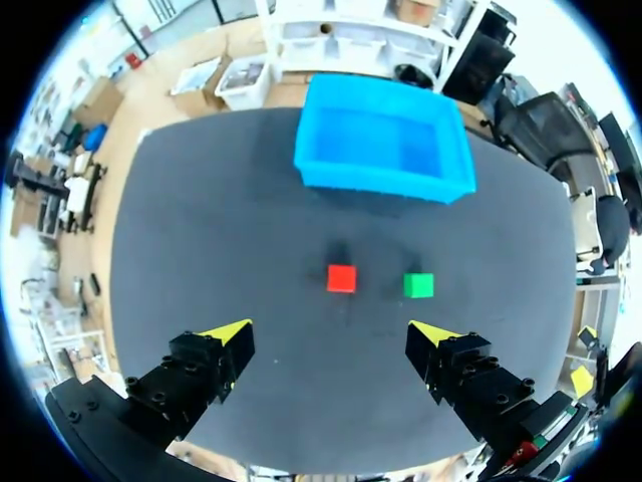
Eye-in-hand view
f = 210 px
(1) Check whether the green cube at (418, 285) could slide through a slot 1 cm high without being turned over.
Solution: No
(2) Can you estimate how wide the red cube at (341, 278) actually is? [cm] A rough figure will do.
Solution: Roughly 3 cm
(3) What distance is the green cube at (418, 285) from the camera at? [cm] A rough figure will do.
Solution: Roughly 24 cm
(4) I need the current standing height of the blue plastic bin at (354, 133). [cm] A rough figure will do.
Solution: Roughly 7 cm
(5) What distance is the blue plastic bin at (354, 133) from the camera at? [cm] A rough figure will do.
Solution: Roughly 30 cm
